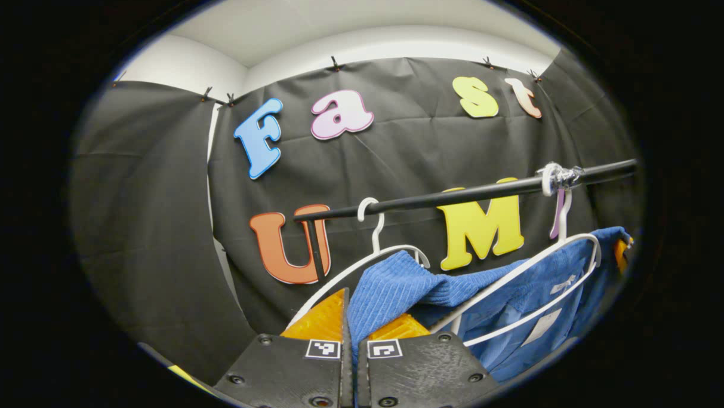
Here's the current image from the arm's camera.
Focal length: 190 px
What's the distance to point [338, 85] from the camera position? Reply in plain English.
From where the picture was taken, point [338, 85] is about 59.9 cm away.
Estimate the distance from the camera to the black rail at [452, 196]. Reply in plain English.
The estimated depth of the black rail at [452, 196] from the camera is 18.5 cm.
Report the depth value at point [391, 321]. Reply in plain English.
The scene depth at point [391, 321] is 8.8 cm.
